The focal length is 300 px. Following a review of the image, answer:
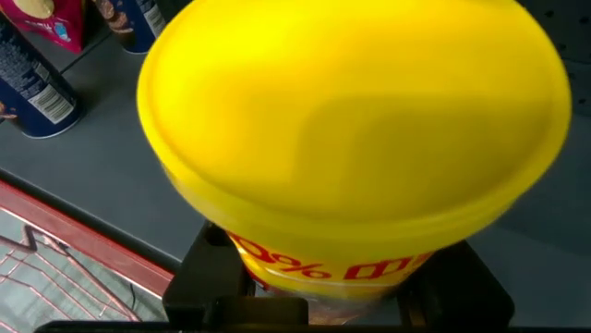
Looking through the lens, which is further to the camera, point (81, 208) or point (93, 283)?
point (93, 283)

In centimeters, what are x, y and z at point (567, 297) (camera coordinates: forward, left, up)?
(22.2, -19.5, -9.3)

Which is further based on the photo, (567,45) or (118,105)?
(118,105)

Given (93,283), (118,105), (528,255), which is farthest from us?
(93,283)

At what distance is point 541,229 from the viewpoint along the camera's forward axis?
0.249 m

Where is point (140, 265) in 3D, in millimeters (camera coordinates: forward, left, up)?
(250, 128, -81)

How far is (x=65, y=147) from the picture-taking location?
30.5cm

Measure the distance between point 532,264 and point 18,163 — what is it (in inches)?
18.24

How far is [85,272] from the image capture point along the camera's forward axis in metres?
1.097

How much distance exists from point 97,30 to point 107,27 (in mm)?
14

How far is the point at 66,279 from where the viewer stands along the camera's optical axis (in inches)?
44.61

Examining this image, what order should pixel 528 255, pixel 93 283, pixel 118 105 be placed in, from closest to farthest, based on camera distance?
pixel 528 255 < pixel 118 105 < pixel 93 283

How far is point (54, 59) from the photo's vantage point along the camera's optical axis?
38.7cm

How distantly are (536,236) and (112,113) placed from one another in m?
0.417

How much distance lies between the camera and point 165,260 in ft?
0.808

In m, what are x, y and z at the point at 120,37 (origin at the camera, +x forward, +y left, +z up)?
(0.359, 0.209, 0.155)

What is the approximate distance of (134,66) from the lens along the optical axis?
0.367 metres

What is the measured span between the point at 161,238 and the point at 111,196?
0.224 feet

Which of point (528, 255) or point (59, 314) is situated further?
point (59, 314)

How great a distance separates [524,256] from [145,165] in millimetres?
334

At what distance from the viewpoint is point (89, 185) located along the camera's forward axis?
28.0 cm

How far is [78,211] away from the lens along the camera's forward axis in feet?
0.875

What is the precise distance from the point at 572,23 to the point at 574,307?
22.8 centimetres
